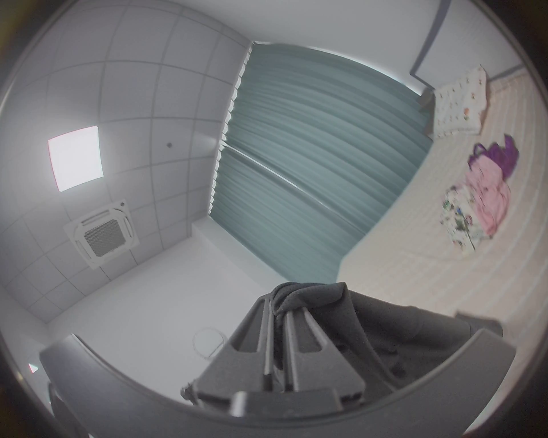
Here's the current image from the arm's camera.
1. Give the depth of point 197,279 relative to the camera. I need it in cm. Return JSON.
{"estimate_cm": 242.3}
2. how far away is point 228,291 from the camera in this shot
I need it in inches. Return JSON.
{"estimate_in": 96.1}
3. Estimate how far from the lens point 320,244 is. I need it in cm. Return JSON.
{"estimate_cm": 211.2}
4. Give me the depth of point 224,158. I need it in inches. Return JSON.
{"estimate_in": 94.7}
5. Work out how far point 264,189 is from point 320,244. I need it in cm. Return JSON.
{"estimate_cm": 117.8}
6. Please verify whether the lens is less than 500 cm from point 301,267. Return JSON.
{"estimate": true}
